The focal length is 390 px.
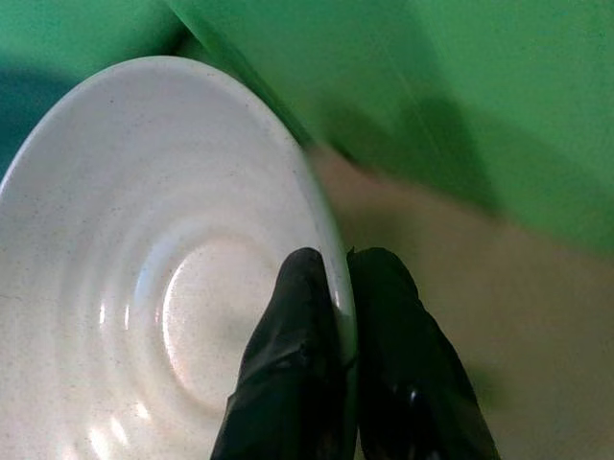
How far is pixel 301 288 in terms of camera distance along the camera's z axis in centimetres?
7.2

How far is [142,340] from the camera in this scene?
155 millimetres

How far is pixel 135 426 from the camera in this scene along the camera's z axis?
0.479ft

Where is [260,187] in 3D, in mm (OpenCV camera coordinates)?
(-14, -12, 120)

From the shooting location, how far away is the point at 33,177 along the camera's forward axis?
0.148m

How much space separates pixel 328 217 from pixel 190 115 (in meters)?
0.068

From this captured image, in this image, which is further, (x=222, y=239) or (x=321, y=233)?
(x=222, y=239)

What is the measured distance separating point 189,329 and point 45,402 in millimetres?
68

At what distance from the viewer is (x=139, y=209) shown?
15.2cm

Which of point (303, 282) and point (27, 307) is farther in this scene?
point (27, 307)

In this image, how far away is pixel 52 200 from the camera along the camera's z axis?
153 mm

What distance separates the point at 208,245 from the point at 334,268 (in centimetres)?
8.6

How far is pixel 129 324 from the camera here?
158mm

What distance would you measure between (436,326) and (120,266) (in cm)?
13.6

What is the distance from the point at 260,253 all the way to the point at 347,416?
7.3 cm

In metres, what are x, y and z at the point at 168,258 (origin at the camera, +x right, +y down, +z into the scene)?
(-0.055, 0.013, 0.153)

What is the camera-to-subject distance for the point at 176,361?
0.147m

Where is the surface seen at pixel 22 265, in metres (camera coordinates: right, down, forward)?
(-0.116, 0.016, 0.158)

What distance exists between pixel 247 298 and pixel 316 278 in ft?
0.211

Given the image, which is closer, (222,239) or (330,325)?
(330,325)

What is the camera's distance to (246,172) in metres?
0.122
